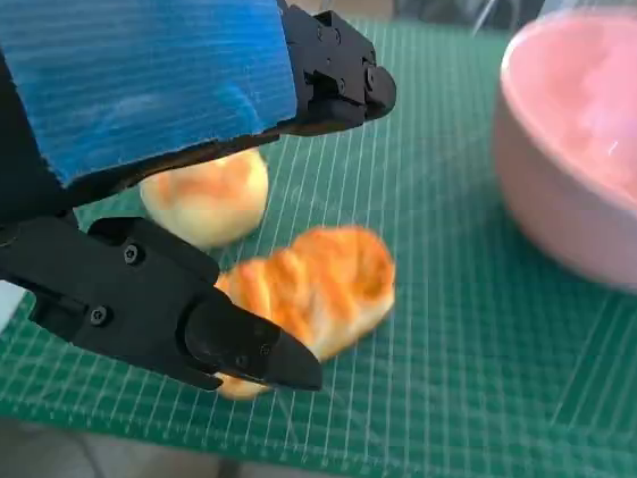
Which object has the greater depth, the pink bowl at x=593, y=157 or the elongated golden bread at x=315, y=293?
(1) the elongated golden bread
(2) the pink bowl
2
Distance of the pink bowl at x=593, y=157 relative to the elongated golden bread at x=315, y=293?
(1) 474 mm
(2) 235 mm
2
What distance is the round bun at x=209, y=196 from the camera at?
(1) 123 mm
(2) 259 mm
2
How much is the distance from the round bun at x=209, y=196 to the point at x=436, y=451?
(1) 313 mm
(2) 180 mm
2
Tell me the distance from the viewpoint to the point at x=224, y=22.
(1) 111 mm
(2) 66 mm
2
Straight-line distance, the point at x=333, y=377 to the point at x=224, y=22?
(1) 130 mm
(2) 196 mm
2
